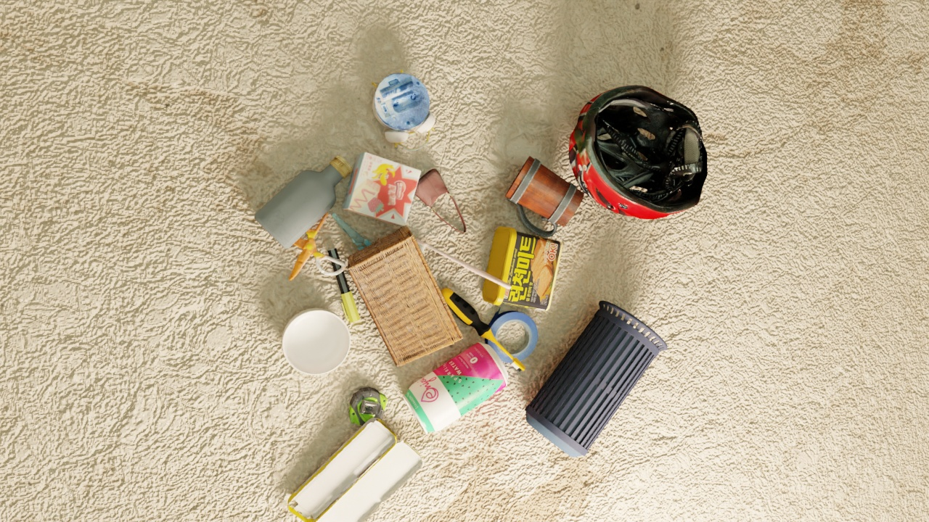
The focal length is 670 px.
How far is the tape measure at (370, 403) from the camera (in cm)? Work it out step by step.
Edges: (362, 387), (362, 425)
Physical size ≈ 6.3 cm
Size in pixels = 425 - 387 = 38 px
Depth = focal length · physical size / size in pixels = 670 · 6.3 / 38 = 111.1 cm
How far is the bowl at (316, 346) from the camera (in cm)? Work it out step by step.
Edges: (281, 341), (350, 341)
Physical size ≈ 10.9 cm
Size in pixels = 350 - 281 = 69 px
Depth = focal length · physical size / size in pixels = 670 · 10.9 / 69 = 105.8 cm
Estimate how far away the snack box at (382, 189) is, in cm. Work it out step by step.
Edges: (351, 178), (414, 197)
Physical size ≈ 10.4 cm
Size in pixels = √((414 - 351)² + (197 - 178)²) = 66 px
Depth = focal length · physical size / size in pixels = 670 · 10.4 / 66 = 105.6 cm
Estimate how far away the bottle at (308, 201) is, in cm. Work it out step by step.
Edges: (269, 234), (345, 161)
Physical size ≈ 16.2 cm
Size in pixels = √((345 - 269)² + (234 - 161)²) = 105 px
Depth = focal length · physical size / size in pixels = 670 · 16.2 / 105 = 103.4 cm
